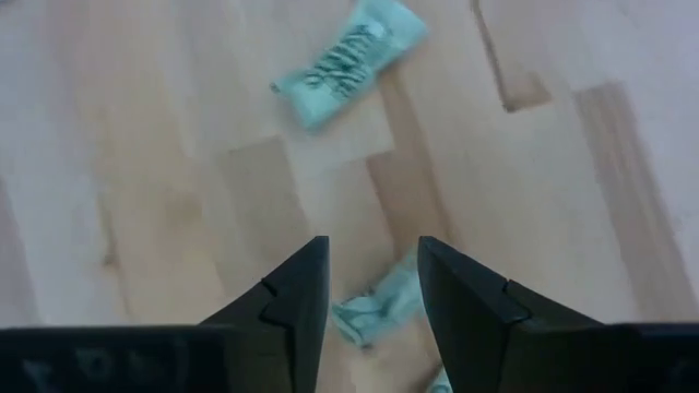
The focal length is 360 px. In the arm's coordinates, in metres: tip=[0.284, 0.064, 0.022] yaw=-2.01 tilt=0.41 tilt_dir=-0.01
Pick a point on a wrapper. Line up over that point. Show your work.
Wrapper: pixel (377, 311)
Spot straight below the gripper: (389, 242)
Gap right in the picture ≈ -0.005 m
Gap up in the picture ≈ -0.028 m
Picture right, in the arm's axes = (cos(yaw), sin(yaw)) = (cos(-2.01), sin(-2.01)) = (-0.425, -0.905)
Picture up, in the arm's axes = (-sin(yaw), cos(yaw)) = (0.905, -0.425)
Move = gap right × picture right + gap up × picture up = -0.005 × (-0.425, -0.905) + (-0.028) × (0.905, -0.425) = (-0.023, 0.016) m
Target = tip + move = (0.284, 0.064) + (-0.023, 0.016) = (0.261, 0.080) m
Length of the move = √((-0.023)² + 0.016²) = 0.028 m
Lined up already (within 0.02 m)? 0.028 ≥ 0.02, so no
